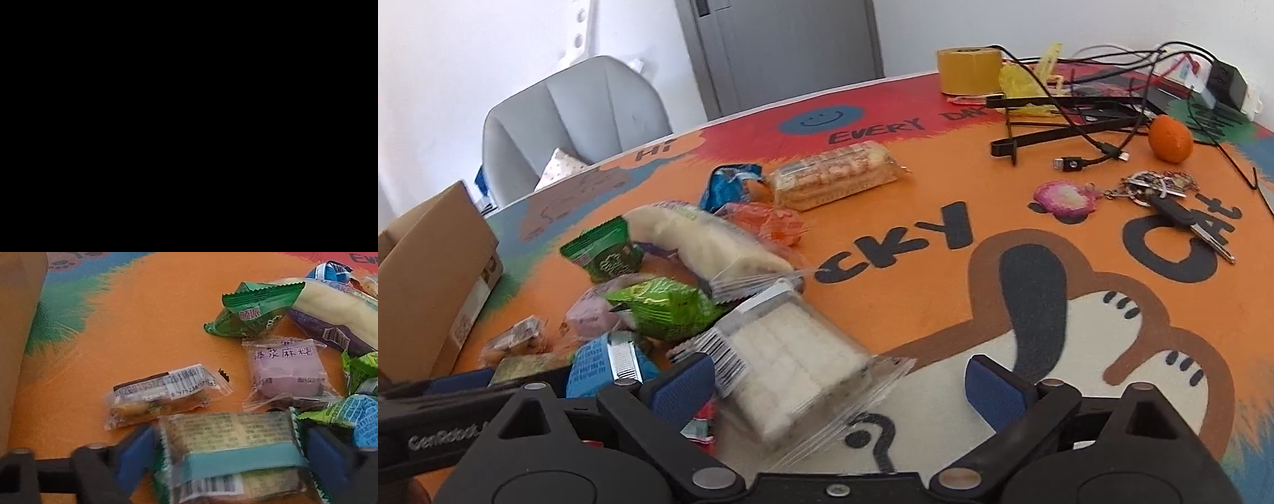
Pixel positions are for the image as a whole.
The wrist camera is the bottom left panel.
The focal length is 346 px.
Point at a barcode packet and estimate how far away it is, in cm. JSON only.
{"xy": [165, 397], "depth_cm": 15.8}
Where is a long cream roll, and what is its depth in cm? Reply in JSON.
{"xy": [362, 318], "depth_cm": 20.9}
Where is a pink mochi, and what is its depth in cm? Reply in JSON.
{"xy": [286, 371], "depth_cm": 17.5}
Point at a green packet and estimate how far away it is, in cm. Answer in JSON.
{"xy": [258, 308], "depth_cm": 20.1}
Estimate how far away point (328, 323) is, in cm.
22.0
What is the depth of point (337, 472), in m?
0.10
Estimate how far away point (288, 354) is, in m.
0.18
